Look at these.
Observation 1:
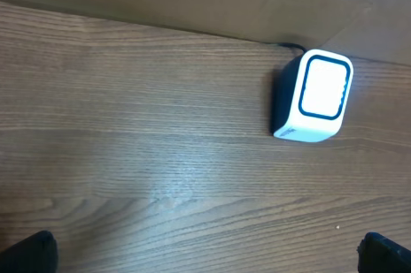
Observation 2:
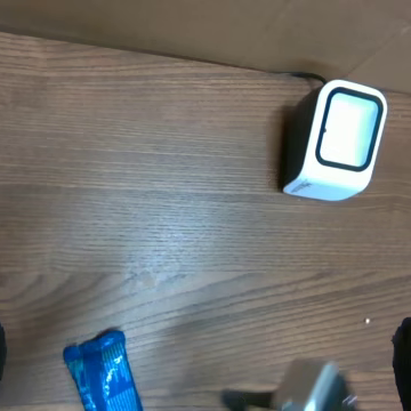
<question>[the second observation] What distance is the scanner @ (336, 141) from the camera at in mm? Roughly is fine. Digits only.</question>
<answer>403</answer>
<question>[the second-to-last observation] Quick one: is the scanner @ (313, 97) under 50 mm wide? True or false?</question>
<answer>false</answer>
